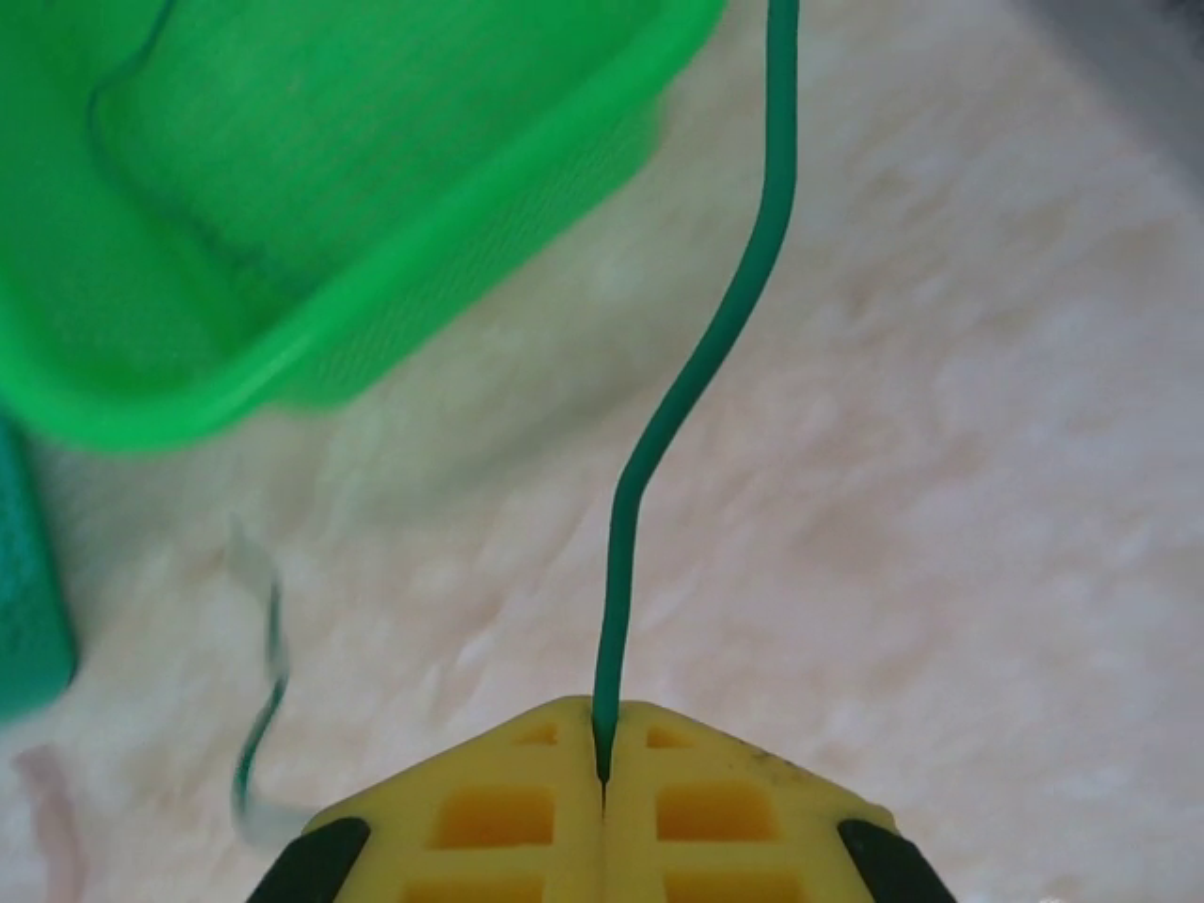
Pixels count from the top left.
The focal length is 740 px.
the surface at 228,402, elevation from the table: 9.5 centimetres
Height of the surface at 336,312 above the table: 9.6 centimetres
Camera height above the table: 26.3 centimetres
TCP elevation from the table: 16.6 centimetres
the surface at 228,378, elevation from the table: 9.7 centimetres
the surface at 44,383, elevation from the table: 9.6 centimetres
